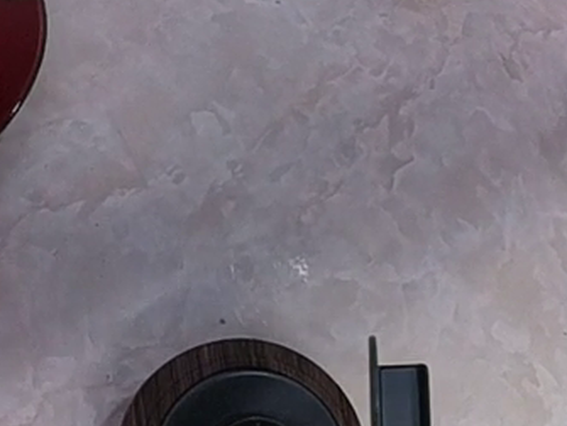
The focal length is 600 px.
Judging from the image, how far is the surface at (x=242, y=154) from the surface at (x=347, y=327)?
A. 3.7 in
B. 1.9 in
A

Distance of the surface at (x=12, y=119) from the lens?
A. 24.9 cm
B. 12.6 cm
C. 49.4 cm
A

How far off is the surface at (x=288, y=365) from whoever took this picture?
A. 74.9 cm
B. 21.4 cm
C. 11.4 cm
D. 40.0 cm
B

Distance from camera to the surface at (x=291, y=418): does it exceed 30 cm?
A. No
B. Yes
A

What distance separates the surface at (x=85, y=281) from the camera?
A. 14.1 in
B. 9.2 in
B

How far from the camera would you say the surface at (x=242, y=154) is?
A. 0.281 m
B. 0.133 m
A

